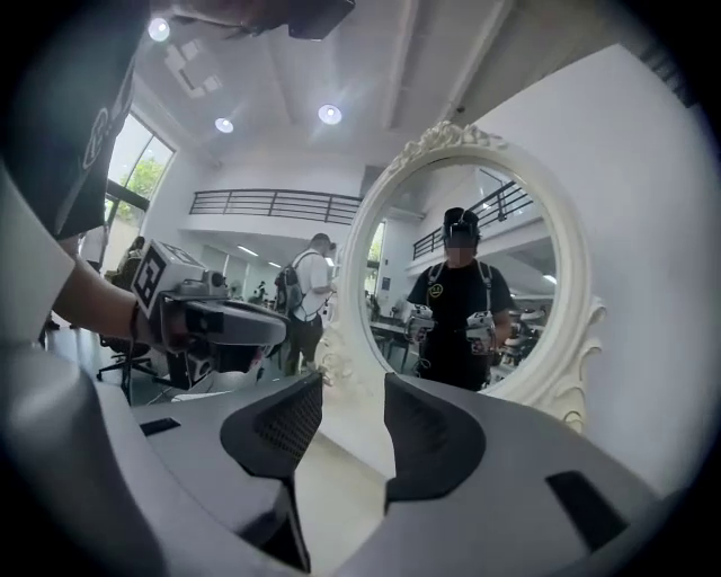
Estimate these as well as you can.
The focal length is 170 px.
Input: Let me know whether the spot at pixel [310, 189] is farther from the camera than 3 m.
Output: Yep.
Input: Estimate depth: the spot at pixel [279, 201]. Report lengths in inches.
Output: ~139.9 in.
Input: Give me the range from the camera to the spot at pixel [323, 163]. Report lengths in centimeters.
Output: ~373.7 cm.
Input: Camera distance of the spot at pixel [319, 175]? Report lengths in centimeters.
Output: ~370.5 cm.
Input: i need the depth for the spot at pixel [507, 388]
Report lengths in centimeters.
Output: ~22.5 cm.
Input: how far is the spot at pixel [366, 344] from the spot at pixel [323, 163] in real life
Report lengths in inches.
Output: ~188.2 in.
